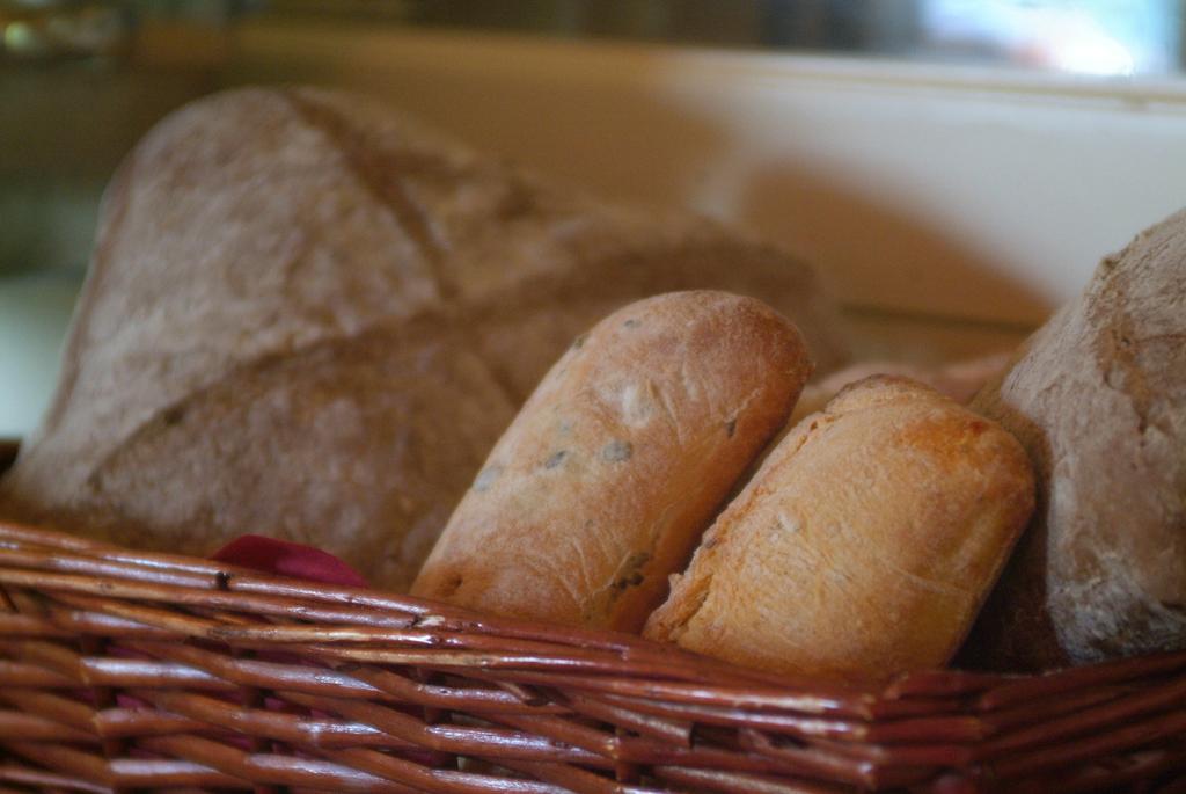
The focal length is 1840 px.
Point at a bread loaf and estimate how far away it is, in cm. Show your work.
Position in the image: (620, 463)
Edge pixels: (474, 605), (769, 310)
Size in pixels = sqrt((769 - 474)^2 + (605 - 310)^2) = 417 px
Real size ≈ 13.0 cm
Distance from the camera = focal length * real size / size in pixels = 1840 * 13.0 / 417 = 57.4 cm
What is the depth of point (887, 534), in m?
0.512
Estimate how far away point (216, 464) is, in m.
0.698
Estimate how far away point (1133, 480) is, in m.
0.501
